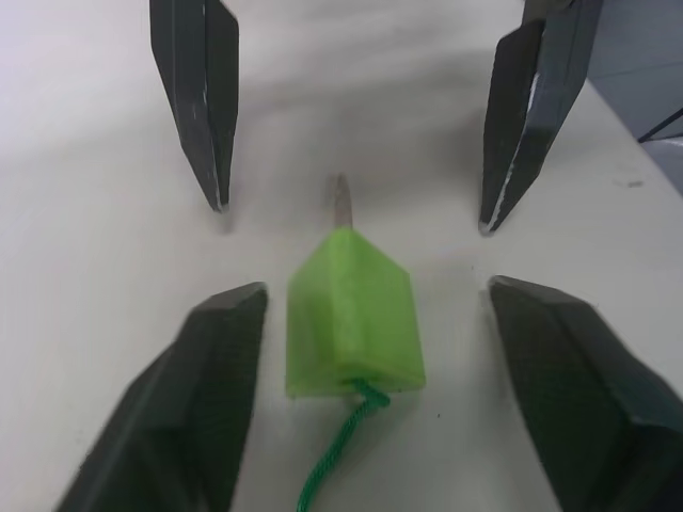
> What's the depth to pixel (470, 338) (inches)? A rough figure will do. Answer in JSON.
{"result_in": 4}
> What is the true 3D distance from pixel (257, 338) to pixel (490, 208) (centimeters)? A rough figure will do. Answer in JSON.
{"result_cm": 6}
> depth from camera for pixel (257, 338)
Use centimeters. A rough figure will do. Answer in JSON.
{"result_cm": 9}
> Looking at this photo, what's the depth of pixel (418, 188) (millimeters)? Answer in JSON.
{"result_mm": 121}
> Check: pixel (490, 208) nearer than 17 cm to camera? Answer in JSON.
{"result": true}
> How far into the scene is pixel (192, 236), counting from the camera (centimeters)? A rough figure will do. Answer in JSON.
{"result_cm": 12}
